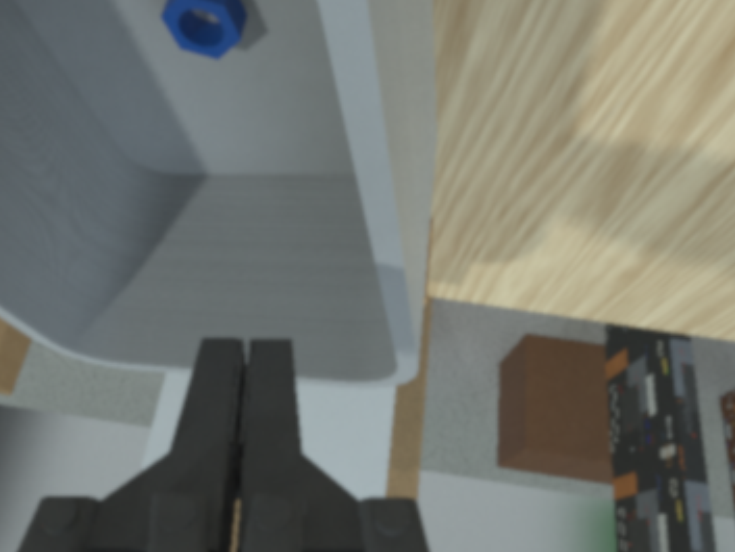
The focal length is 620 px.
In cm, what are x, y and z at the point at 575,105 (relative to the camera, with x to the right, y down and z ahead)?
(6.3, -5.2, 20.0)

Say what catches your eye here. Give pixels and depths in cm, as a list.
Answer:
- nut (198, 28): 17.6 cm
- bin (115, 140): 23.2 cm

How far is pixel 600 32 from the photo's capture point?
0.175 metres

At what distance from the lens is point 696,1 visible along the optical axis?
0.542 feet

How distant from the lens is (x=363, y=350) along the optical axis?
0.659 feet

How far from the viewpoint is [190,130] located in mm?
223

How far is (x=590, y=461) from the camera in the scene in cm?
205.2

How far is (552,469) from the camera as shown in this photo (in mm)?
2222

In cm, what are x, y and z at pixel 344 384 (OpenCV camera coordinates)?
(-0.8, 3.5, 20.0)

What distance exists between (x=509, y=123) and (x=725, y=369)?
2.450 metres

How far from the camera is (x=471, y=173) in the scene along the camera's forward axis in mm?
234

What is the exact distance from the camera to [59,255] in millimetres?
201

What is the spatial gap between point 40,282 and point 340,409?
4.366ft
